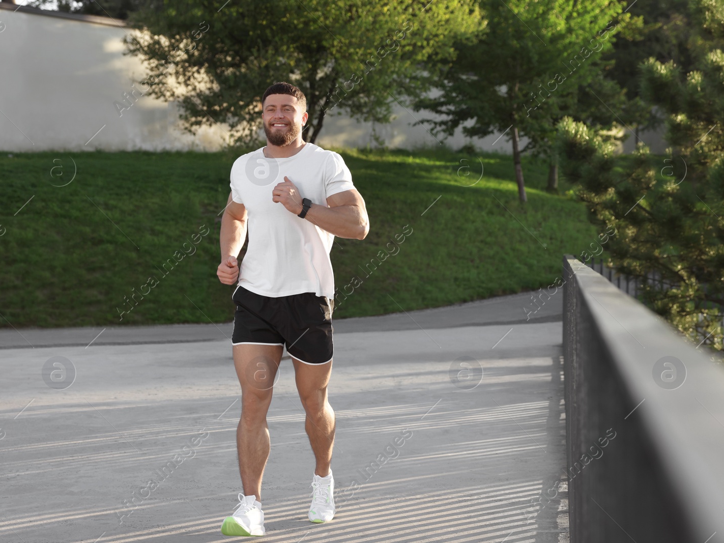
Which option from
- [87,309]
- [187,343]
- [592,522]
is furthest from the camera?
[87,309]

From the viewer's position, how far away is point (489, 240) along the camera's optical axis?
23896mm

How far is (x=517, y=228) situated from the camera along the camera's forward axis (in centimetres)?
2569

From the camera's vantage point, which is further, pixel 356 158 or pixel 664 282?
pixel 356 158

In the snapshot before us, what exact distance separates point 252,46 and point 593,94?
47.0 ft

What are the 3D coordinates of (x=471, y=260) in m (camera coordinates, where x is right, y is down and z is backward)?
(2.89, -0.28, -22.21)

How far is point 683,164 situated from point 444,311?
8593 mm

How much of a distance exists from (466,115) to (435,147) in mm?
8570

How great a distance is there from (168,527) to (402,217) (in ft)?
63.6

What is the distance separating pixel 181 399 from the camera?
26.0ft

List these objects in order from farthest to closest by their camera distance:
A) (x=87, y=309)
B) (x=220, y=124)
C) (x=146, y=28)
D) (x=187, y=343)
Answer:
(x=220, y=124) → (x=146, y=28) → (x=87, y=309) → (x=187, y=343)

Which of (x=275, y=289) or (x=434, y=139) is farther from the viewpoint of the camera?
(x=434, y=139)

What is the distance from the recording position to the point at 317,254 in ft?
14.4

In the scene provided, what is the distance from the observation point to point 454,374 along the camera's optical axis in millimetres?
9489

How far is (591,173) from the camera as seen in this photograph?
986 cm

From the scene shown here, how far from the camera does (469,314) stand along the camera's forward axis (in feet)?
55.6

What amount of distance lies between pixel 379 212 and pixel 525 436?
1704 centimetres

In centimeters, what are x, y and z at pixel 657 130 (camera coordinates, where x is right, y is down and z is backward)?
(1441, -691, -4096)

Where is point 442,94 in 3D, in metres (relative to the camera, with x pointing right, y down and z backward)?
(2.88, -6.34, -30.04)

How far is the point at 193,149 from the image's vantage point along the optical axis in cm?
2898

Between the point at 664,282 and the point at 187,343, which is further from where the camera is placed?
the point at 187,343

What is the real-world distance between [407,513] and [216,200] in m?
17.6

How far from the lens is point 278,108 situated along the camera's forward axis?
4353 millimetres
